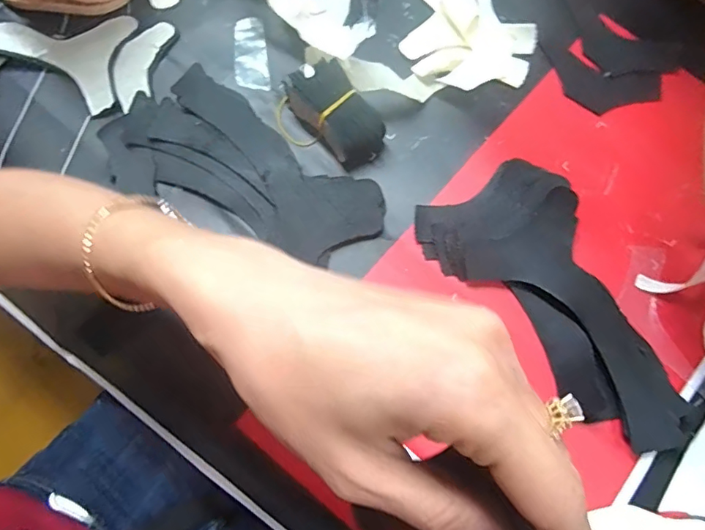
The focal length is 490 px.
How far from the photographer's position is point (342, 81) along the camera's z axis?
0.369m

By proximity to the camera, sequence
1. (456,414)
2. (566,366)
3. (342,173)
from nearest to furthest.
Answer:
(456,414)
(566,366)
(342,173)

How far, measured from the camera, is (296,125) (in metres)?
0.399

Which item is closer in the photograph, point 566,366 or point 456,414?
point 456,414

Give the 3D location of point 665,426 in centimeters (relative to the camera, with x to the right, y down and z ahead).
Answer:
(20.8, 10.7, 31.6)

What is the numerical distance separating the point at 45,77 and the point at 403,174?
30.9 centimetres

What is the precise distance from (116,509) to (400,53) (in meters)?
0.448

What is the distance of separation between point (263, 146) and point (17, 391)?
1.010 meters

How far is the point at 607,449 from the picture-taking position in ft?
1.063

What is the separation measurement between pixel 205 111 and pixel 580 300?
0.321 meters

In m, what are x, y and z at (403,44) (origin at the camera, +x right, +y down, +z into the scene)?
(0.042, -0.183, 0.408)

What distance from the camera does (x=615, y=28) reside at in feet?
1.347

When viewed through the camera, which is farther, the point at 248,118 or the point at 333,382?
the point at 248,118

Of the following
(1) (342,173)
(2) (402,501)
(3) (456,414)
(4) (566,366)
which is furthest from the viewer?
(1) (342,173)

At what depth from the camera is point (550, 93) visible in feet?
1.310

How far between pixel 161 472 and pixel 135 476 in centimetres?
2.2

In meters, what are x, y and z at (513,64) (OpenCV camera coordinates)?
(0.133, -0.165, 0.402)

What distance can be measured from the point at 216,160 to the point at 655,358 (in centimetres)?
35.1

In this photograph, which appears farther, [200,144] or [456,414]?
[200,144]

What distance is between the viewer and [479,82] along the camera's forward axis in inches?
15.67

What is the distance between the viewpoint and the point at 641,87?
1.297 feet

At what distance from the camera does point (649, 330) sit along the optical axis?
1.136 ft

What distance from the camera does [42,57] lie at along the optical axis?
413mm
